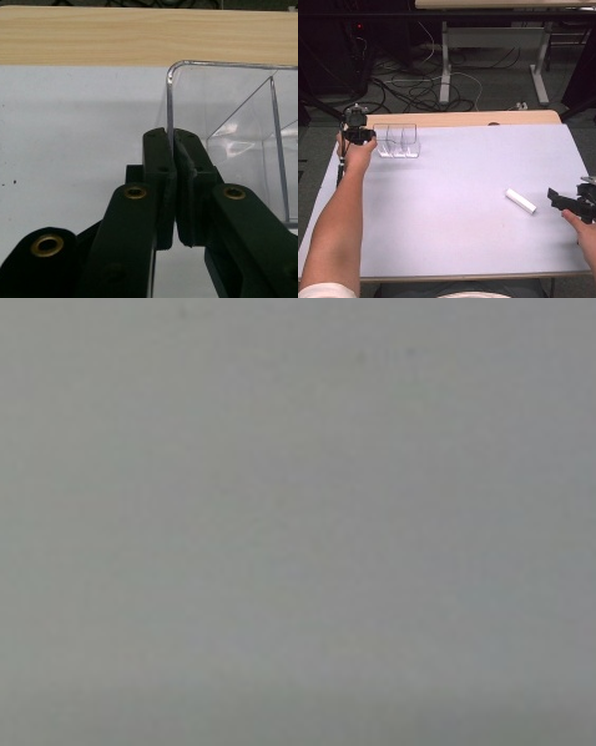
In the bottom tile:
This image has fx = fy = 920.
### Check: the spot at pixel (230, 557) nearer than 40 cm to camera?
yes

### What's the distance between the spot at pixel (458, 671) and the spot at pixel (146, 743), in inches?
The distance is about 2.4 in.

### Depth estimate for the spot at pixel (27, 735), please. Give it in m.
The spot at pixel (27, 735) sits about 0.174 m away.

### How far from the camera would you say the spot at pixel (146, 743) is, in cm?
The depth is 17.2 cm.

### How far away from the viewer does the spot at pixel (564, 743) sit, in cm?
Looks like 16.8 cm.

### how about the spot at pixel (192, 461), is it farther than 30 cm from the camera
no

